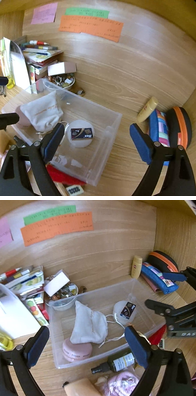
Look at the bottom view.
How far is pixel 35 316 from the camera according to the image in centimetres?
21.8

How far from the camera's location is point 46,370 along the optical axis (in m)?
0.167

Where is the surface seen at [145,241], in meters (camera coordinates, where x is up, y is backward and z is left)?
(0.248, -0.349, -0.217)

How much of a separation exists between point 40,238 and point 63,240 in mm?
67

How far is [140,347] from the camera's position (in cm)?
7.2

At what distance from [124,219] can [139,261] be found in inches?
6.64

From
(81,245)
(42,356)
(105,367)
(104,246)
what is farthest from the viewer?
(104,246)

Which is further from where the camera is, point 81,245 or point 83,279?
point 83,279

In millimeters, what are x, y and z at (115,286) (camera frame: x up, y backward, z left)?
(32, -268, -49)

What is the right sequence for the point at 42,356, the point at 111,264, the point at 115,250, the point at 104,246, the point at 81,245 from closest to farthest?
1. the point at 42,356
2. the point at 81,245
3. the point at 104,246
4. the point at 115,250
5. the point at 111,264

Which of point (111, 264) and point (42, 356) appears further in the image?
point (111, 264)

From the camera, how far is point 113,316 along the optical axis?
25.1 centimetres

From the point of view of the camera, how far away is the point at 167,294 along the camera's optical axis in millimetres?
344

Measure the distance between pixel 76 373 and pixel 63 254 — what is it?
0.320 m

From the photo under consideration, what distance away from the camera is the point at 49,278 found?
0.252 meters

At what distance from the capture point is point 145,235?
1.076 ft

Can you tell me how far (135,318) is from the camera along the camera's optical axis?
27.4 cm

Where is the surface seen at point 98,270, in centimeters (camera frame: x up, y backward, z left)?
(10.0, -35.6, -0.1)

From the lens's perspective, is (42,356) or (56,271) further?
(56,271)

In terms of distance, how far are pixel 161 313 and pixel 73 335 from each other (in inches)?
6.14

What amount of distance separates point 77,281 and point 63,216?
22.7 centimetres

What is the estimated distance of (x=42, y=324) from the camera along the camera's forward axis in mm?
247

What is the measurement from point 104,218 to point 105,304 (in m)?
0.273
